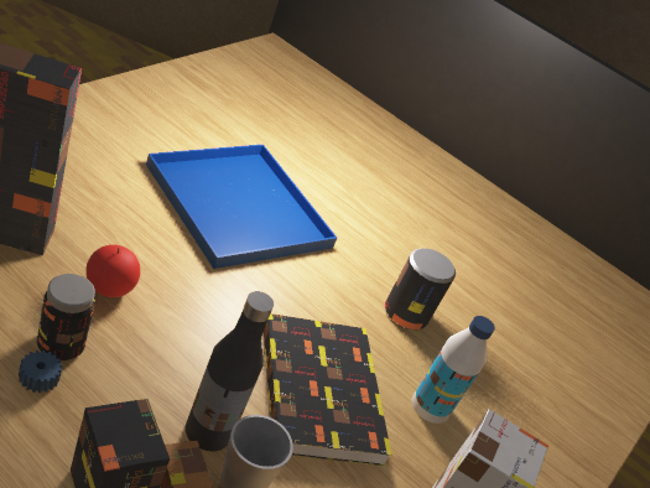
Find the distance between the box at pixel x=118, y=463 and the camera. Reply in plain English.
0.831 metres from the camera.
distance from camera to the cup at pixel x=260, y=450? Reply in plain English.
0.980 metres or so.
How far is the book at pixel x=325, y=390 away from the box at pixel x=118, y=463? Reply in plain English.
It comes to 0.357 metres.
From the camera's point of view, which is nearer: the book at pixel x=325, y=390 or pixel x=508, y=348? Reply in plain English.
It looks like the book at pixel x=325, y=390 is nearer.
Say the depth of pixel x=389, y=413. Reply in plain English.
1.164 metres or so.
